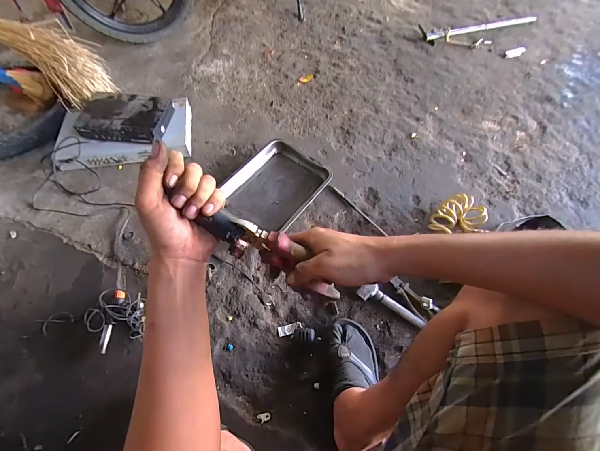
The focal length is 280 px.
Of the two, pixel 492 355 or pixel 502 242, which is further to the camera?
pixel 492 355

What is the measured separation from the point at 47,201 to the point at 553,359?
1.23m

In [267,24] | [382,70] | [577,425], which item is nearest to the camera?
[577,425]

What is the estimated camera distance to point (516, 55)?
4.168 ft

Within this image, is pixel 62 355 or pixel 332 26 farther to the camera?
pixel 332 26

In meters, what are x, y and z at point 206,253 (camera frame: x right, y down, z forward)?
(-0.113, 0.033, 0.339)

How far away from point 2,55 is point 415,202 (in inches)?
80.27

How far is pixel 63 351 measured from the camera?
0.68m

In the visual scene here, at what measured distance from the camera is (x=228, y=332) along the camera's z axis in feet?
2.38

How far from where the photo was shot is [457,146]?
1054 mm

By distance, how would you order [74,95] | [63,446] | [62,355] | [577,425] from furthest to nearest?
[74,95] > [62,355] > [63,446] > [577,425]

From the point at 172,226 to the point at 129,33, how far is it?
57.25 inches

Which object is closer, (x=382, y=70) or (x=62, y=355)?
(x=62, y=355)

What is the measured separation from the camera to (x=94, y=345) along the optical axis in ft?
2.23

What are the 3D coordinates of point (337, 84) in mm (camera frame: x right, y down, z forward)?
(158, -601, 1196)

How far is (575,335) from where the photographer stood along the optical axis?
259 mm

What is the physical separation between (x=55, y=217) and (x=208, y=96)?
27.34 inches

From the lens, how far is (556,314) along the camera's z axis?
26.6 centimetres

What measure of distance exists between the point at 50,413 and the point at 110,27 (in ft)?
4.73

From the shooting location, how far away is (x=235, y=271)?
0.81 metres

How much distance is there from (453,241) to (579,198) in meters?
1.05

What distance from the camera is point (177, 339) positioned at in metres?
0.31

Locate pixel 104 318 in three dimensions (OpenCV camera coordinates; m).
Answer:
(-0.480, 0.228, 0.690)
